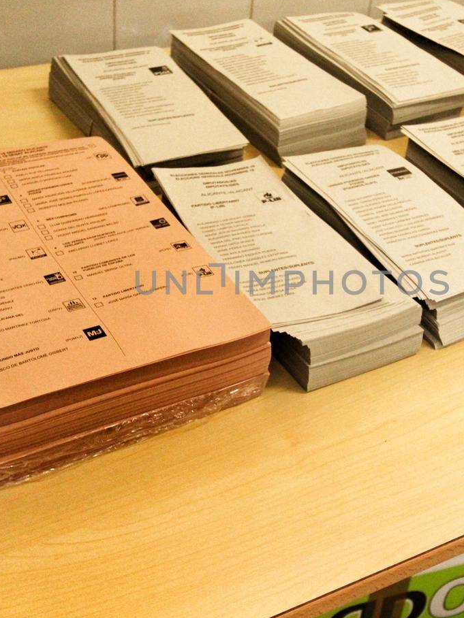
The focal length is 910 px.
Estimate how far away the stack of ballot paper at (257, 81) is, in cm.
129.5
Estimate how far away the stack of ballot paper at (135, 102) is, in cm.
122.9
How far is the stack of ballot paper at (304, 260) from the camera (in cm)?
97.3
